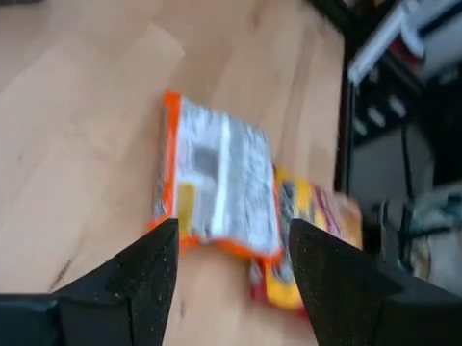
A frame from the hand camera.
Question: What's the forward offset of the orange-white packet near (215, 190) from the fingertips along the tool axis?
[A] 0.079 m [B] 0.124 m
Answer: B

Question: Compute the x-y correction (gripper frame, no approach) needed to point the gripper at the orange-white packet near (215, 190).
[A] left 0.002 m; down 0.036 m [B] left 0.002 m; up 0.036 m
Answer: A

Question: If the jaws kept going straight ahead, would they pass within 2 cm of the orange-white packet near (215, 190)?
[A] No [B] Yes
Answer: A

